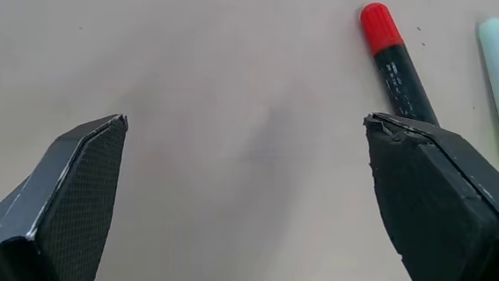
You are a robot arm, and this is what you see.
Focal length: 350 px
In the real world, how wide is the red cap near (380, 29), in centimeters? 1.7 cm
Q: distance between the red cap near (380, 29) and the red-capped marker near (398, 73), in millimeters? 28 mm
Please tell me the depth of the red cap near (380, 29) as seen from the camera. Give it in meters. 0.194 m
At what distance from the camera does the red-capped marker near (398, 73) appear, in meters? 0.183 m
